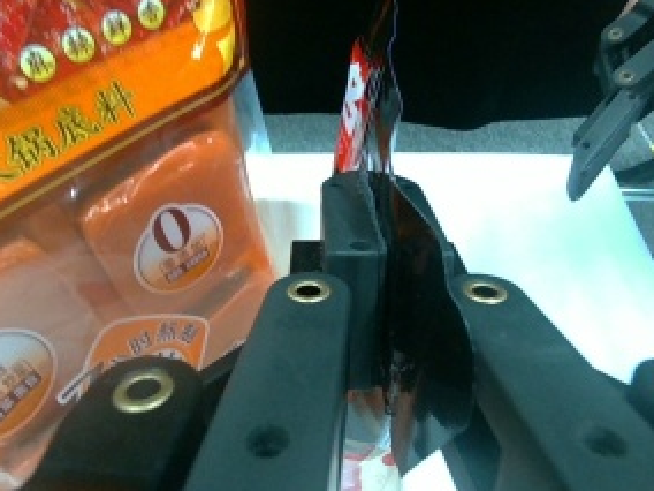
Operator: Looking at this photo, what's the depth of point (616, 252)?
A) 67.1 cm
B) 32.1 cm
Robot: B
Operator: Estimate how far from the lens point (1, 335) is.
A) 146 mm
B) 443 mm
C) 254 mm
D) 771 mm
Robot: A
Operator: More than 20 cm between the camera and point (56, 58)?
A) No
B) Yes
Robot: A
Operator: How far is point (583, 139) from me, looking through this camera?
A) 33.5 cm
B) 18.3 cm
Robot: B
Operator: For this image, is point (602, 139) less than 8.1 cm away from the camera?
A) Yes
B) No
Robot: B
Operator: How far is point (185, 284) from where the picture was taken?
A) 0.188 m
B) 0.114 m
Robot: A
